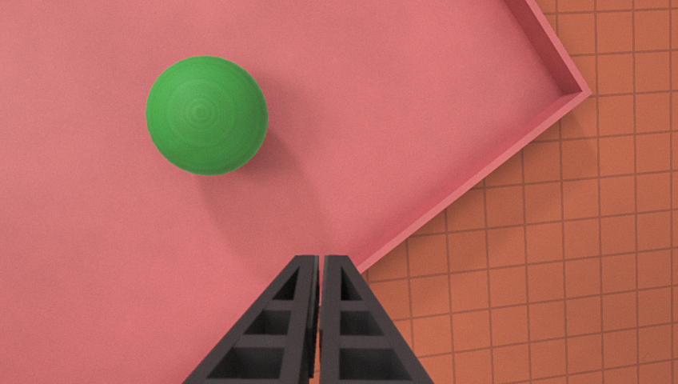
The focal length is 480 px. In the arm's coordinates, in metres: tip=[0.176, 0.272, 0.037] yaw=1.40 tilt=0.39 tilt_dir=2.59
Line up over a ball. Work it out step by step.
Ball: pixel (206, 115)
Going straight down, the gripper lands at: (295, 209)
Error right in the picture ~ -0.029 m
Error up in the picture ~ 0.035 m
Picture right, in the arm's axes = (cos(yaw), sin(yaw)) = (cos(1.40), sin(1.40)) = (0.170, 0.985)
Picture up, in the arm's axes = (-sin(yaw), cos(yaw)) = (-0.985, 0.170)
Move = error right * picture right + error up * picture up = -0.029 * (0.170, 0.985) + 0.035 * (-0.985, 0.170) = (-0.039, -0.023) m
New position = tip + move = (0.176, 0.272) + (-0.039, -0.023) = (0.137, 0.249) m
Length of the move = sqrt((-0.039)**2 + (-0.023)**2) = 0.045 m
Lined up before the move (within 0.02 m)? 0.045 >= 0.02, so no
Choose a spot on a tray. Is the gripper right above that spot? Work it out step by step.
Tray: pixel (319, 181)
Going straight down, the gripper lands at: (295, 209)
Error right in the picture ~ 0.010 m
Error up in the picture ~ 0.011 m
Picture right, in the arm's axes = (cos(yaw), sin(yaw)) = (cos(1.40), sin(1.40)) = (0.170, 0.985)
Picture up, in the arm's axes = (-sin(yaw), cos(yaw)) = (-0.985, 0.170)
Move = error right * picture right + error up * picture up = 0.010 * (0.170, 0.985) + 0.011 * (-0.985, 0.170) = (-0.009, 0.012) m
New position = tip + move = (0.176, 0.272) + (-0.009, 0.012) = (0.167, 0.284) m
Length of the move = sqrt((-0.009)**2 + 0.012**2) = 0.015 m
Lined up (within 0.02 m)? 0.015 < 0.02, so yes
